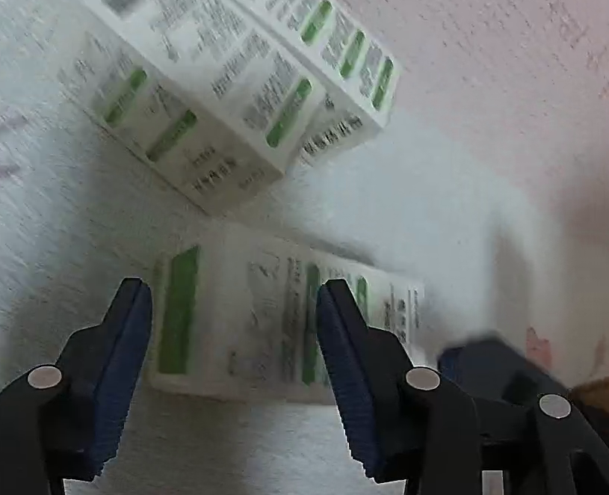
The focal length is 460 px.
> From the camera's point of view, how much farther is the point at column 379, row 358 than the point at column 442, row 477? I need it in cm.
3.4 cm, approximately.
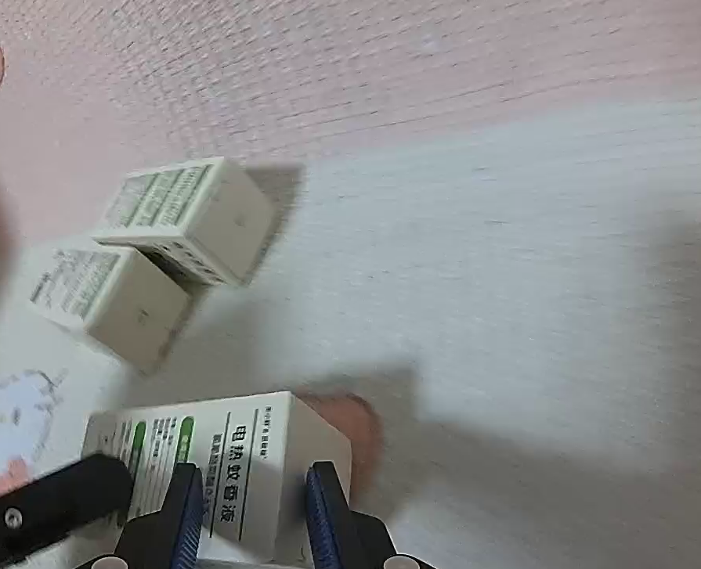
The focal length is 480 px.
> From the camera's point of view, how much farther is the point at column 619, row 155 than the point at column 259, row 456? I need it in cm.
5.0 cm, approximately.
